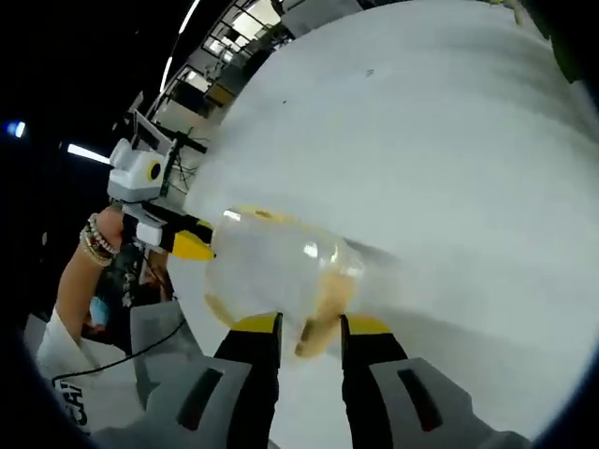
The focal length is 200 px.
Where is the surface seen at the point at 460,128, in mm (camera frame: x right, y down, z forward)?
(160, -104, 140)

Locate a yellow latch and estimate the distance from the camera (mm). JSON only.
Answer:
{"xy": [316, 341], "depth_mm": 118}

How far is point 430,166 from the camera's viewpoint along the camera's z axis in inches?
6.21

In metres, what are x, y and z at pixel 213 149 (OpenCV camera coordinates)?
(-0.347, -0.293, 0.639)

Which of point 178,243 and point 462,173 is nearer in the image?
point 462,173

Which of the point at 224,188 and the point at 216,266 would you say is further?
the point at 224,188

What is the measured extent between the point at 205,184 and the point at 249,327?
584 mm

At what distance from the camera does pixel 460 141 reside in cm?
14.0

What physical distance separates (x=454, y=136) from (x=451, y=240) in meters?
0.110

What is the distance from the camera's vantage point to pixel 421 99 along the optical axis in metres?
0.177

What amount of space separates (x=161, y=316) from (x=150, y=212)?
0.415 metres

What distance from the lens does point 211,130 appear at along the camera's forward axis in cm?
371.0

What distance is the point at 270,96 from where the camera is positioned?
461 millimetres

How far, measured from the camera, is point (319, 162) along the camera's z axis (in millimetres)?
255

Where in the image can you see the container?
[271, 267]

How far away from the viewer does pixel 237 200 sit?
369mm

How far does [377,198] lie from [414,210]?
40 millimetres

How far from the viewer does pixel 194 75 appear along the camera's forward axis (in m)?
3.536

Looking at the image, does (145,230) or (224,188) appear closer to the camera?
(145,230)
